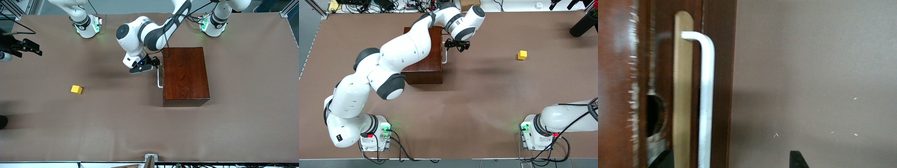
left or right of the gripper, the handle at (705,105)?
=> To bring the tool in line with the handle at (705,105), nudge it left.
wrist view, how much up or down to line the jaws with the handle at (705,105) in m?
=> In the end effector frame, the vertical misalignment between the approach axis and the handle at (705,105) is 0.040 m up.
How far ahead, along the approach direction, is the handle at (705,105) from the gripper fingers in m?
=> Measured along the approach axis, the fingertips are short of the handle at (705,105) by 0.039 m.
